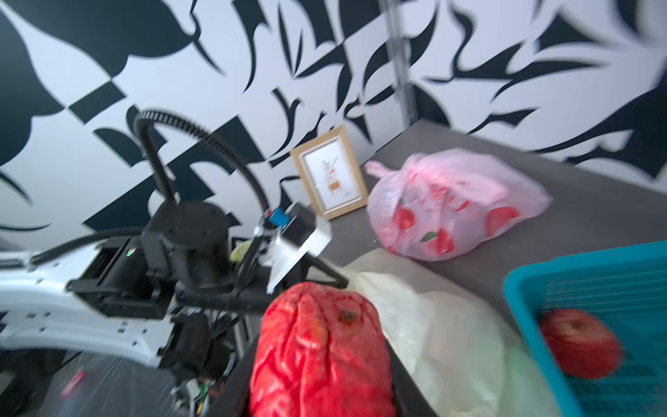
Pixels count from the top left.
(1) How broad is the knotted pink bag?
Solution: 15.8 cm
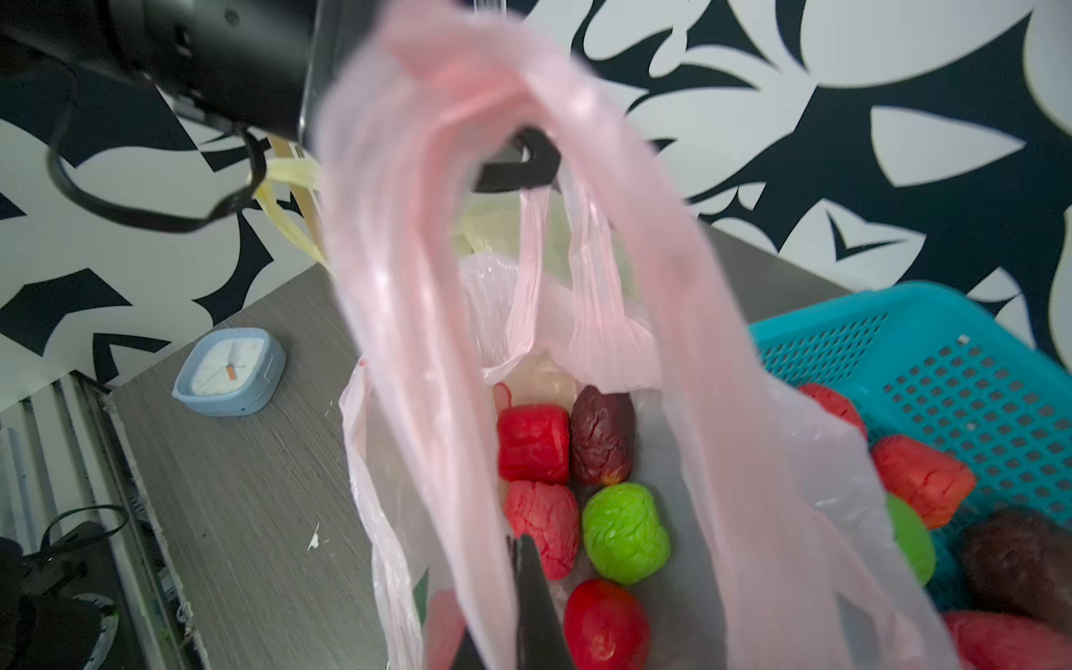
(2) How broad is the dark apple seen at (599, 434)?
Solution: 4.8 cm
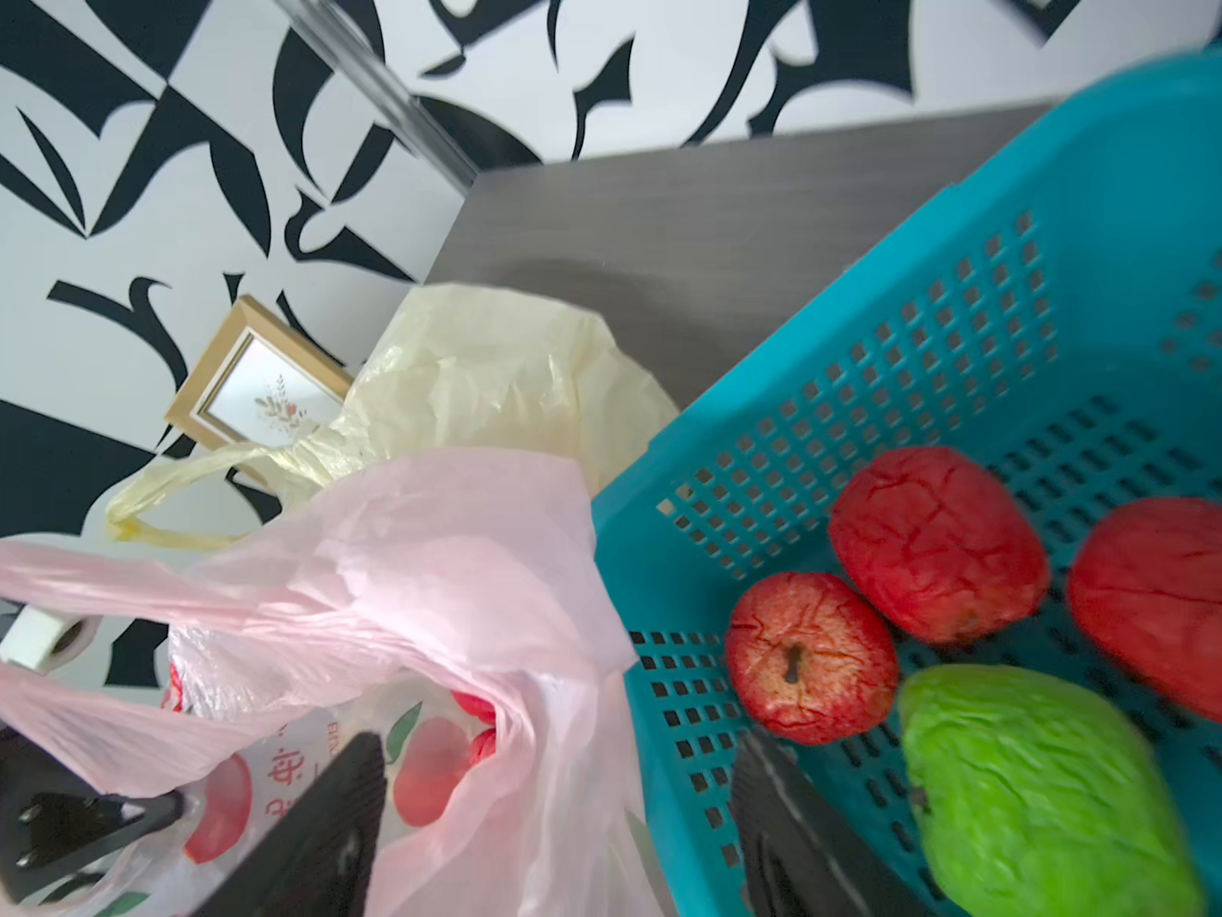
(3) How broad is the red apple?
Solution: 6.2 cm
